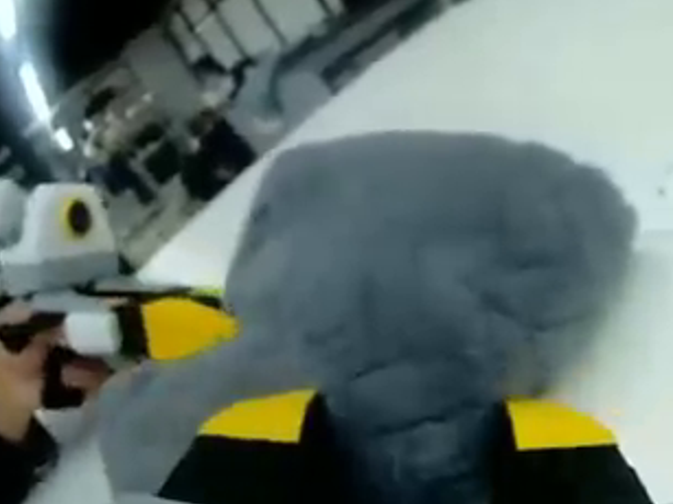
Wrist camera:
The spot at column 632, row 310 has a depth from the camera of 0.14 m.
The z-distance from the camera to the spot at column 189, row 3 is 5.16 m.
The camera sees the spot at column 430, row 9 at a depth of 2.33 m.
The segment joining the spot at column 630, row 51 and the spot at column 257, row 42 has a length of 5.34 m.
